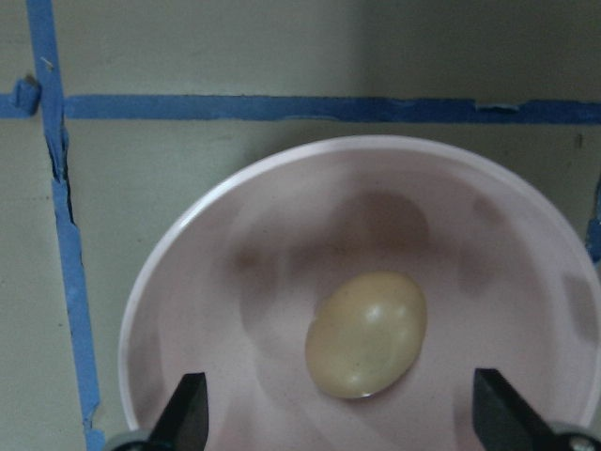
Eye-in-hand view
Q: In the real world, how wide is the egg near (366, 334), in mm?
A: Roughly 47 mm.
